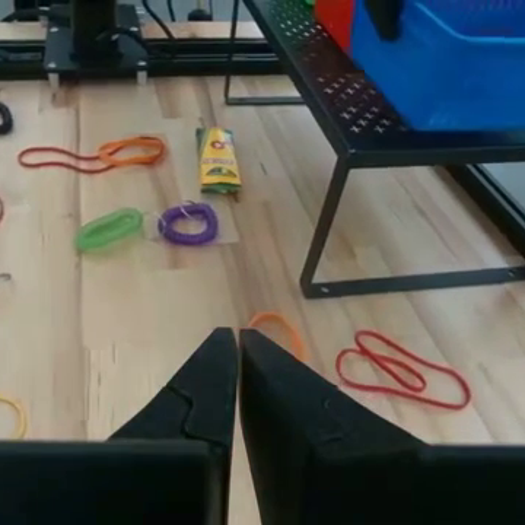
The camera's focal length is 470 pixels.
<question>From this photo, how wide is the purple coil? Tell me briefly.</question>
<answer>Probably around 5.2 cm.</answer>
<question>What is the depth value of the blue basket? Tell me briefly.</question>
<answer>It's roughly 23.6 cm from the lens.</answer>
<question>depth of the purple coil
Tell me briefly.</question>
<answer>The camera is 42.6 cm from the purple coil.</answer>
